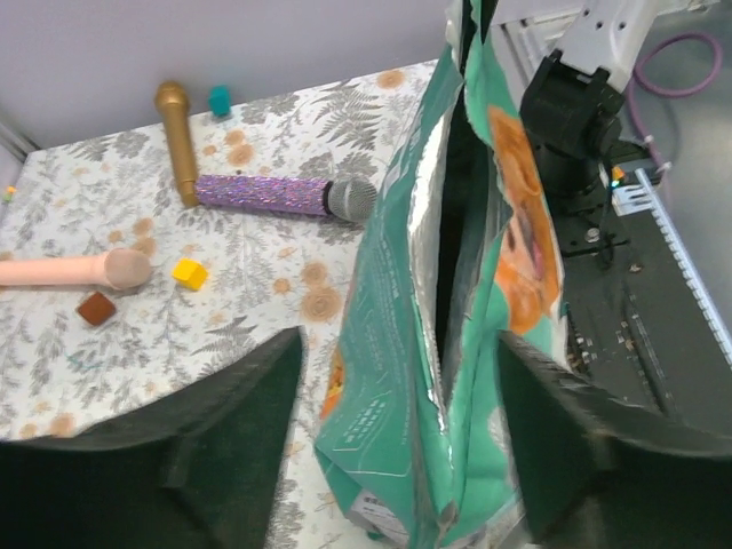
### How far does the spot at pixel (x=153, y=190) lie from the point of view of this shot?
70.3 centimetres

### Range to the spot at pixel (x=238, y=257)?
60.3 centimetres

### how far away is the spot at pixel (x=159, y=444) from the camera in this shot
6.7 centimetres

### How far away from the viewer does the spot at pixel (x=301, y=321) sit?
53.6 centimetres

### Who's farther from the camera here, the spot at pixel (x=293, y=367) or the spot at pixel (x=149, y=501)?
the spot at pixel (x=293, y=367)

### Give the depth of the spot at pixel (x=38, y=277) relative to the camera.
63.0 centimetres

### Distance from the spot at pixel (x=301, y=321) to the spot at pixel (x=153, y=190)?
32.5 centimetres

